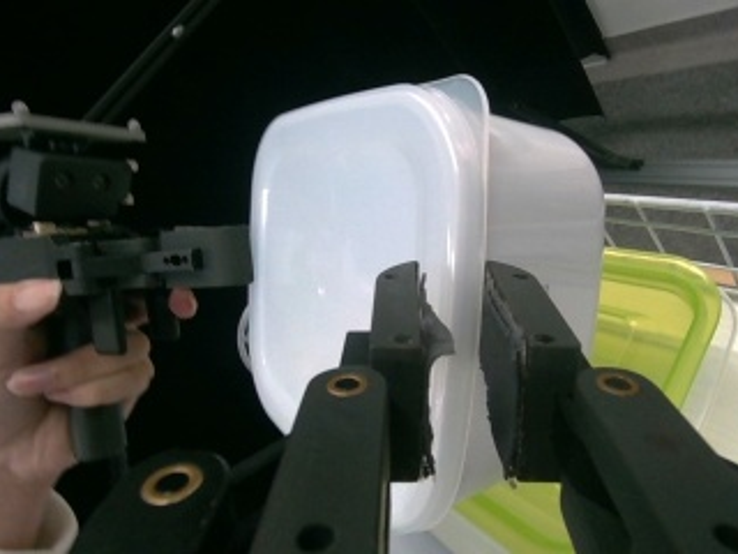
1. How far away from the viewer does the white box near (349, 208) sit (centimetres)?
The camera is 16.0 cm from the white box near (349, 208).
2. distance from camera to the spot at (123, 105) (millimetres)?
About 998 mm from the camera.
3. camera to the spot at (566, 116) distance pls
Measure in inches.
Maybe 58.3 in.
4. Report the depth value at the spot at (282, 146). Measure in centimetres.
The camera is 18.9 cm from the spot at (282, 146).
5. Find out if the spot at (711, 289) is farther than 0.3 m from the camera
No
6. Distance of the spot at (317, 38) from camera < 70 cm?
No
